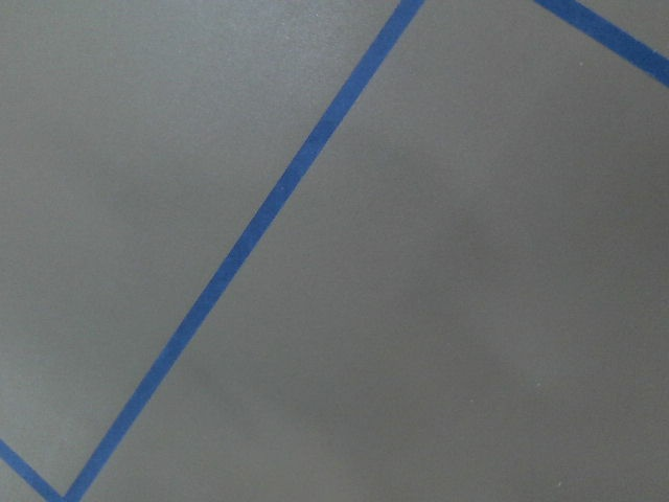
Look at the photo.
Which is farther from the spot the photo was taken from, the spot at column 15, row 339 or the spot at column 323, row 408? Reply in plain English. The spot at column 15, row 339, by depth.
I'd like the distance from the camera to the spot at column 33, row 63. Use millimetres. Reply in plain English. It's about 292 mm away.
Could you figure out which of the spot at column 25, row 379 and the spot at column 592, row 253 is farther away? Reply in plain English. I think the spot at column 25, row 379.
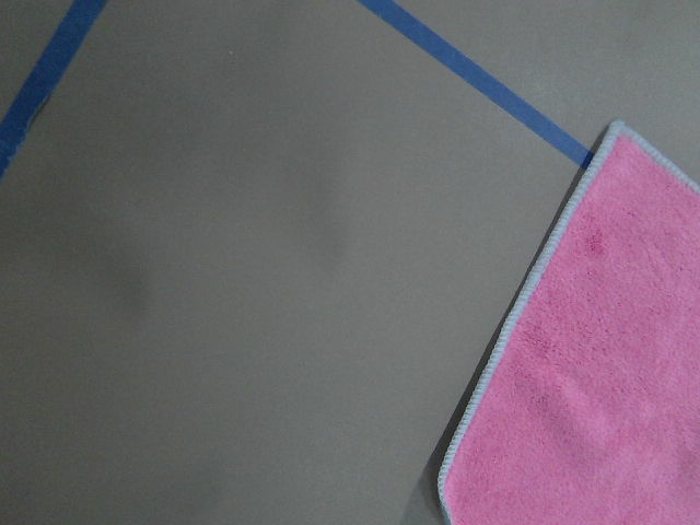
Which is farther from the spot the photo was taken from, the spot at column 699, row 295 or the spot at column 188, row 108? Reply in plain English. The spot at column 699, row 295, by depth.
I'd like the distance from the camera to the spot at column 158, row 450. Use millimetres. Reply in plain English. It's about 231 mm away.
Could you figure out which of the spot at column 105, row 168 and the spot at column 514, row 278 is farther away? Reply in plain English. I think the spot at column 514, row 278.
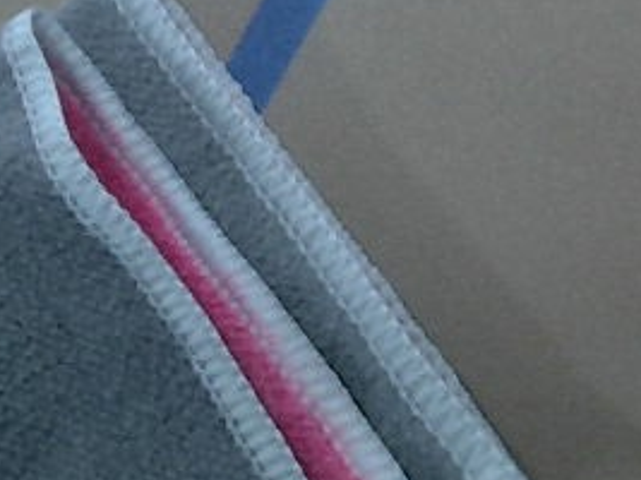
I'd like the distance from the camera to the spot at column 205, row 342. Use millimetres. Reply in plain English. It's about 168 mm away.
